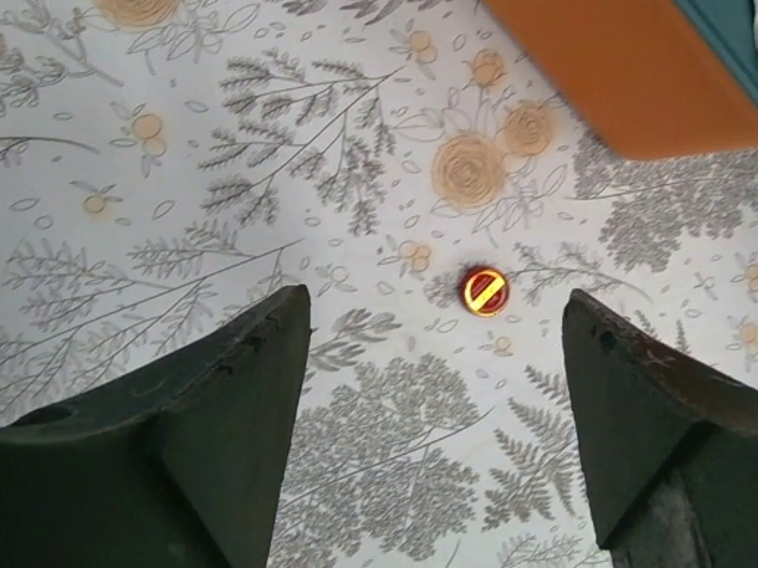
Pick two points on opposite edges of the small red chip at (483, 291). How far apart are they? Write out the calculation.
Real size: about 2.5 cm
Opposite edges: (480, 315), (488, 268)
Size in pixels = sqrt((488 - 480)^2 + (315 - 268)^2) = 48 px
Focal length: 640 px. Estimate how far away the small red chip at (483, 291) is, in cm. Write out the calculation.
Depth = focal length * real size / size in pixels = 640 * 2.5 / 48 = 33.3 cm
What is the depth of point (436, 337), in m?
0.329
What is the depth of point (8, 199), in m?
0.280
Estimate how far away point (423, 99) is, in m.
0.327
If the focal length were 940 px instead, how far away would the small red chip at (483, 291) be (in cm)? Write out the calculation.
Depth = focal length * real size / size in pixels = 940 * 2.5 / 48 = 49.0 cm
